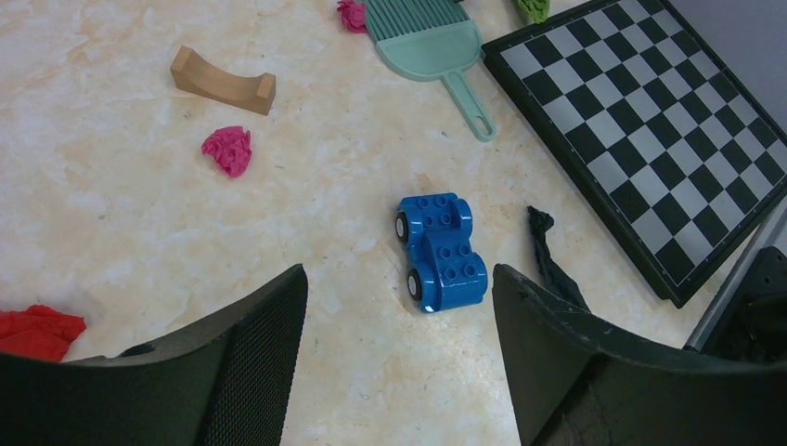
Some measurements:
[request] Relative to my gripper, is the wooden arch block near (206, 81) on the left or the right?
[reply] left
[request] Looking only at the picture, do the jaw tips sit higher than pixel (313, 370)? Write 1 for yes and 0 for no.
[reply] 1
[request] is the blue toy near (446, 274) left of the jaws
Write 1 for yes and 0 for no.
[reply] 0
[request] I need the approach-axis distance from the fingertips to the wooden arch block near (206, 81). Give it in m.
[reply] about 0.216 m
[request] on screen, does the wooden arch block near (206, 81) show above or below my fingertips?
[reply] above
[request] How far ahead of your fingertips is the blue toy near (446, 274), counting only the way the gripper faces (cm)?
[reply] about 8.2 cm
